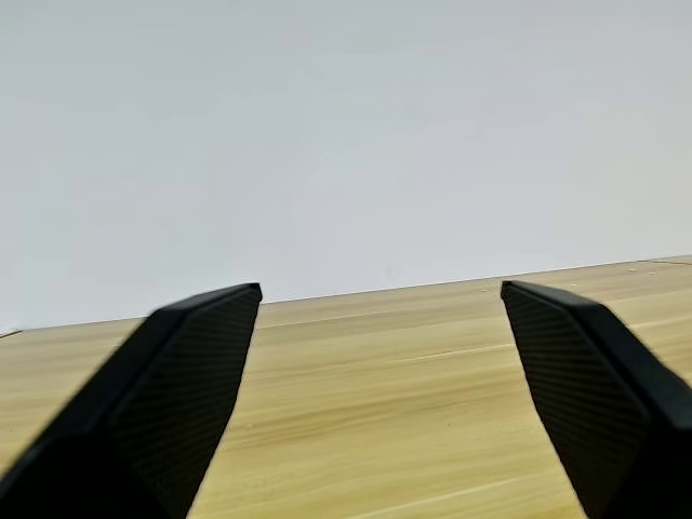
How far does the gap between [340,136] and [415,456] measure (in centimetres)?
50.1

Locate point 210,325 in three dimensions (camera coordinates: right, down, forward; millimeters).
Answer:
(-31, 11, 73)

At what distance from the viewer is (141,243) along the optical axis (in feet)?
1.865

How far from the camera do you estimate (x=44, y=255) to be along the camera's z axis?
0.557 m

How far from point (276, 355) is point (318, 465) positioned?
7.94 inches

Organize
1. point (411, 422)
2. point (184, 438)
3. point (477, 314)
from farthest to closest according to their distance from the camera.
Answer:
1. point (477, 314)
2. point (411, 422)
3. point (184, 438)

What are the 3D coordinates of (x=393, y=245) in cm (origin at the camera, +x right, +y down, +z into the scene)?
(8.1, -6.2, 62.4)

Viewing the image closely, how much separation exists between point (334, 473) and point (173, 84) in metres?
0.596

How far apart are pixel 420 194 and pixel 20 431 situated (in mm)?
616

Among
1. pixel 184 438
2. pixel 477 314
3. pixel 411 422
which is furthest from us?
pixel 477 314

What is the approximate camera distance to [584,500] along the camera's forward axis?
0.212ft

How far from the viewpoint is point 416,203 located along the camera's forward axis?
610mm

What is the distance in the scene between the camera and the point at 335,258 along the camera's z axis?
0.615 meters

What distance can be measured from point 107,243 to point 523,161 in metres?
0.762

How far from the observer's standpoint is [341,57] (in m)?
0.538

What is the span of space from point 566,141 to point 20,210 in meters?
0.969

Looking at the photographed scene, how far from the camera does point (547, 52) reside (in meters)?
0.580

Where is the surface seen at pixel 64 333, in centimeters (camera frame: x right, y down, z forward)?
(-50.2, 9.7, 57.2)

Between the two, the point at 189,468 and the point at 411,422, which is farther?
the point at 411,422

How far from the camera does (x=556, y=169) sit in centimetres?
63.0

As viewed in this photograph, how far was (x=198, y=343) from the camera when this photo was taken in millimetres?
68

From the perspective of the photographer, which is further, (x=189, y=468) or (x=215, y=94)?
(x=215, y=94)

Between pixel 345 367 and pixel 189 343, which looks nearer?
pixel 189 343
